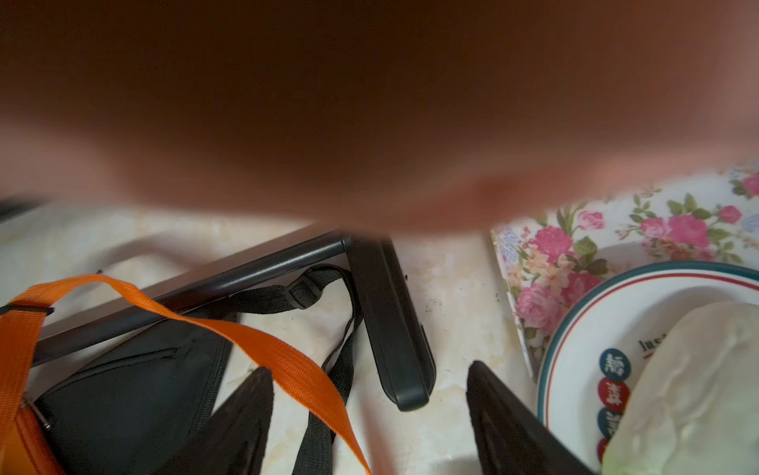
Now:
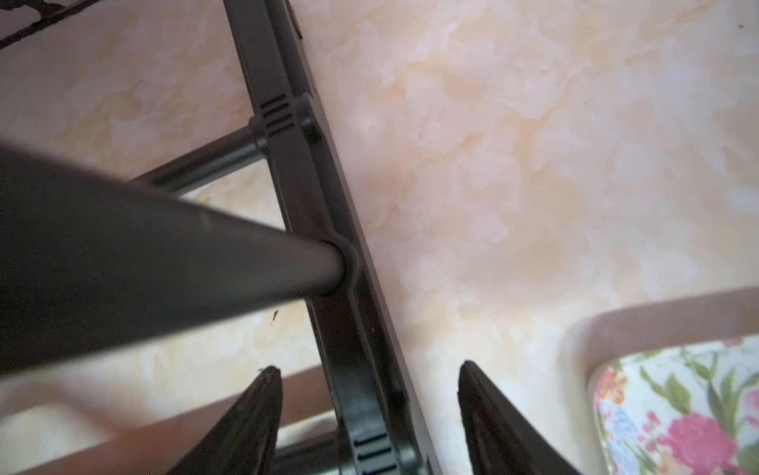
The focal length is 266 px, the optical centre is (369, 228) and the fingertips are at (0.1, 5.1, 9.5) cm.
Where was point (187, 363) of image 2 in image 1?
[242, 223]
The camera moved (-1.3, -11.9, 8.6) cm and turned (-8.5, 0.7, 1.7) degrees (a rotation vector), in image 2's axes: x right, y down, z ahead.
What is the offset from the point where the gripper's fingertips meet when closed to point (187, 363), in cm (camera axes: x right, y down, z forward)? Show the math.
Same point in image 1: (242, 223)
Lens distortion: small
With the camera's turn undone = (242, 223) rotated by (8.5, -0.7, -1.7) degrees = (236, 187)
Disparity in y = 187 - 363 = -176 px
Pixels from centre = 187 - 228 = -41 px
Depth = (focal length · move down - pixels from centre · move ahead) / disparity = (266 · (-11.9) - (-41) · 8.6) / (-176) = (-3165.4 - (-352.6)) / (-176) = -2812.8 / (-176) = 16.0 cm
Right of the camera ≈ -11.0 cm
Down from the camera ≈ 7.6 cm
From the fingertips = (right, down, depth) - fingertips = (-11.0, 7.6, 16.0) - (0.1, 5.1, 9.5) = (-11.1, 2.5, 6.5) cm
Would the fingertips close on that exact spot? no
